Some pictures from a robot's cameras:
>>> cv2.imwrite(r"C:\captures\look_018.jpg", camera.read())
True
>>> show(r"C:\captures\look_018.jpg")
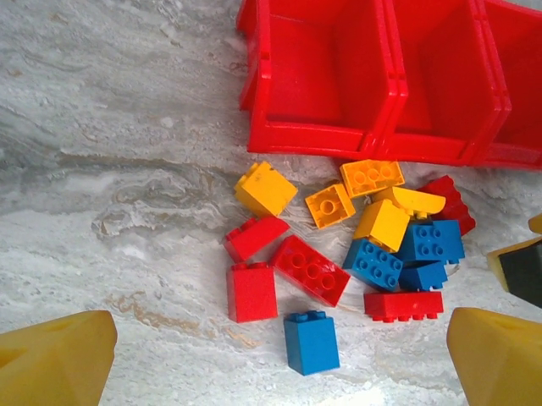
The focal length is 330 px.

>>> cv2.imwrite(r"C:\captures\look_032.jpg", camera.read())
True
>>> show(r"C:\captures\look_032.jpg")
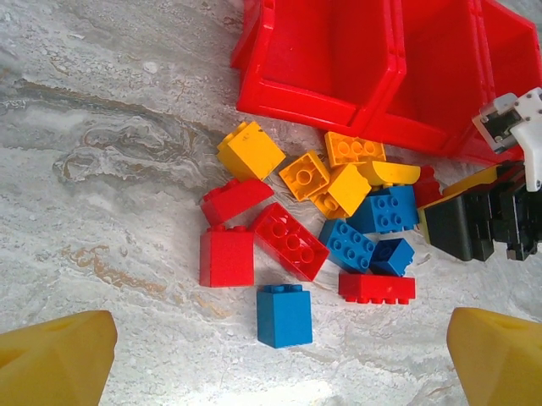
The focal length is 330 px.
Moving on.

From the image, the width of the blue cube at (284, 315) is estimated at 1.7 in.
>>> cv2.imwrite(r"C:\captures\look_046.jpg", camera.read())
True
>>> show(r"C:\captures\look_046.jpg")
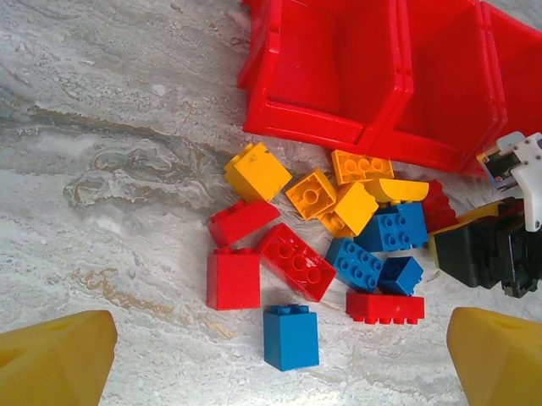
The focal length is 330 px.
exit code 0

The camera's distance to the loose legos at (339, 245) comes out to 11.5 in.
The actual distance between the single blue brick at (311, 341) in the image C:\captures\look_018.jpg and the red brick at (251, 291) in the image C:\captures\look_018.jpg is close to 2.4 in.
